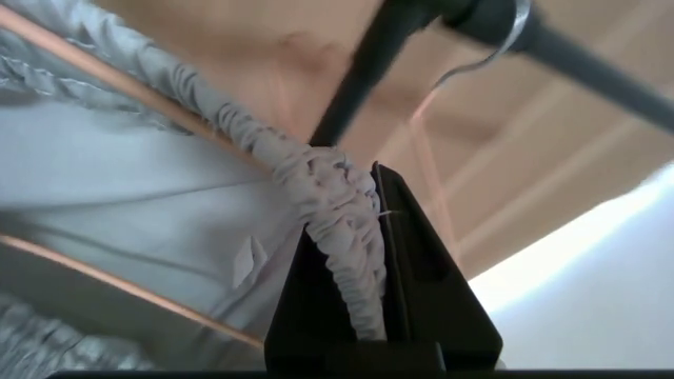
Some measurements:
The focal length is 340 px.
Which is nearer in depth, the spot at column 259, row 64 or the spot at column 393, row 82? The spot at column 259, row 64
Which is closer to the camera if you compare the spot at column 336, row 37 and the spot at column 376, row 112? The spot at column 336, row 37
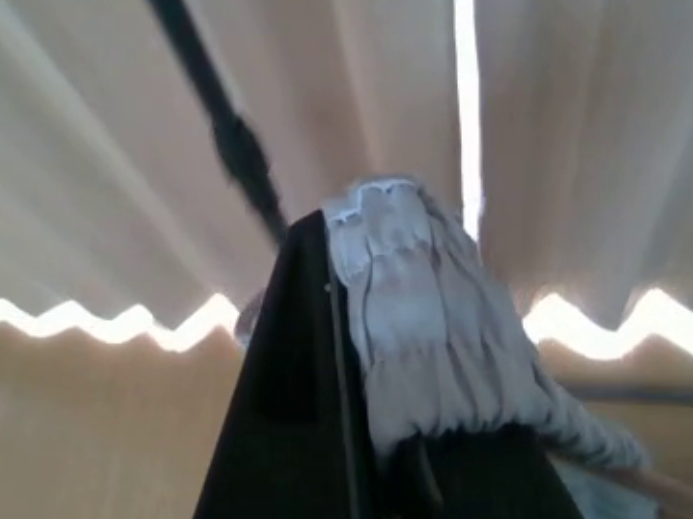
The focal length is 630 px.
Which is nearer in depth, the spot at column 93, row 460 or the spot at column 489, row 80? The spot at column 489, row 80
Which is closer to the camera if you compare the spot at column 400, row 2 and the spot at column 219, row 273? The spot at column 400, row 2
